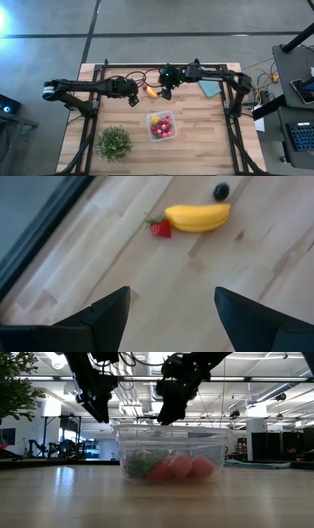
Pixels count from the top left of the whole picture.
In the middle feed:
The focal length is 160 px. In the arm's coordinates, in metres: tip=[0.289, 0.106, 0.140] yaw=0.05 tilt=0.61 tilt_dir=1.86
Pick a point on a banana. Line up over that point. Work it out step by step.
Banana: pixel (199, 216)
Going straight down, the gripper lands at: (180, 299)
Error right in the picture ≈ 0.033 m
Error up in the picture ≈ 0.111 m
Picture right, in the arm's axes = (cos(yaw), sin(yaw)) = (cos(0.05), sin(0.05)) = (0.999, 0.050)
Picture up, in the arm's axes = (-sin(yaw), cos(yaw)) = (-0.050, 0.999)
Move = error right × picture right + error up × picture up = 0.033 × (0.999, 0.050) + 0.111 × (-0.050, 0.999) = (0.027, 0.113) m
Goal = tip + move = (0.289, 0.106) + (0.027, 0.113) = (0.316, 0.219) m
Length of the move = √(0.027² + 0.113²) = 0.116 m
Lined up to begin with (within 0.02 m)? 0.116 ≥ 0.02, so no
